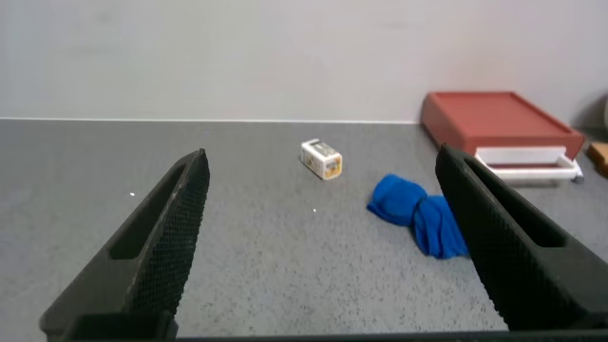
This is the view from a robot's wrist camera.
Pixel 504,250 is 0.260 meters above the counter.
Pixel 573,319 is 0.264 meters above the counter.
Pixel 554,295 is 0.264 meters above the counter.
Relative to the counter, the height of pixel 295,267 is 0.000 meters.
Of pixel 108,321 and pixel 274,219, pixel 108,321 is higher.
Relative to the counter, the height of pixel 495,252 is 0.256 meters.
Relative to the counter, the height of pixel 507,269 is 0.256 meters.
